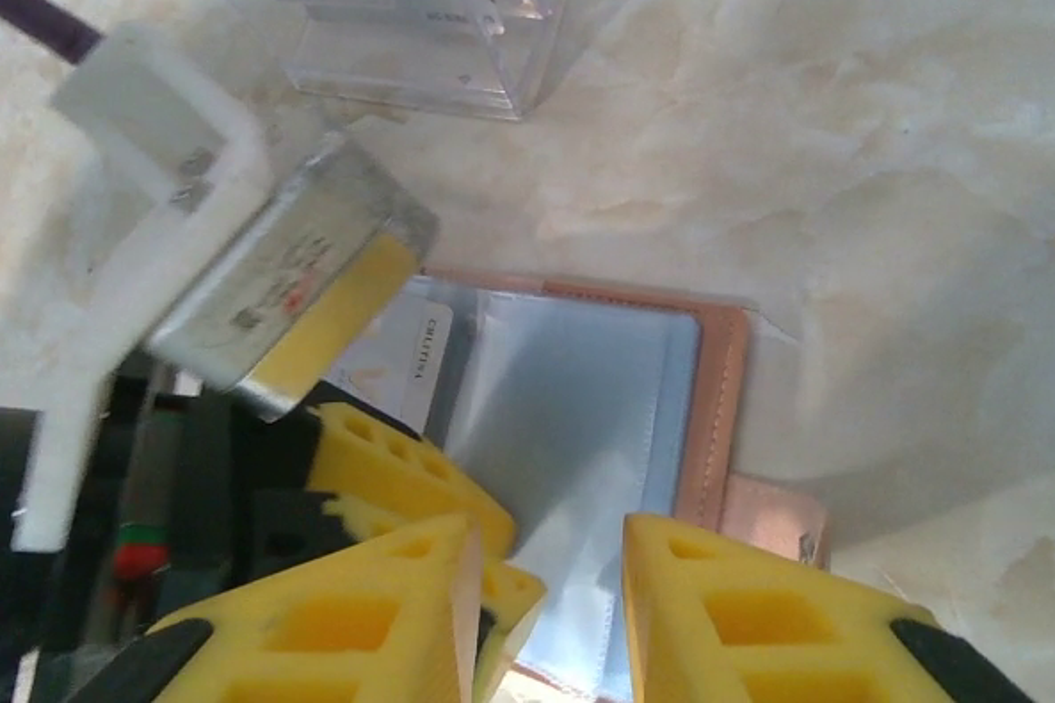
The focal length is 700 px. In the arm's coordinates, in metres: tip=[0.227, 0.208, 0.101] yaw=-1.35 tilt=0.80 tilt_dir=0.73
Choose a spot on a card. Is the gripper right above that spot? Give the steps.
Card: pixel (415, 356)
Going straight down, the gripper lands at: (715, 498)
Gap right in the image ~ -0.085 m
Gap up in the image ~ 0.038 m
Image right, in the arm's axes = (cos(yaw), sin(yaw)) = (cos(-1.35), sin(-1.35)) = (0.219, -0.976)
Image up, in the arm's axes = (-sin(yaw), cos(yaw)) = (0.976, 0.219)
Move = gap right * image right + gap up * image up = -0.085 * (0.219, -0.976) + 0.038 * (0.976, 0.219) = (0.018, 0.091) m
Target = tip + move = (0.227, 0.208) + (0.018, 0.091) = (0.245, 0.299) m
Length of the move = sqrt(0.018**2 + 0.091**2) = 0.093 m
Lined up (within 0.02 m)? 0.093 >= 0.02, so no
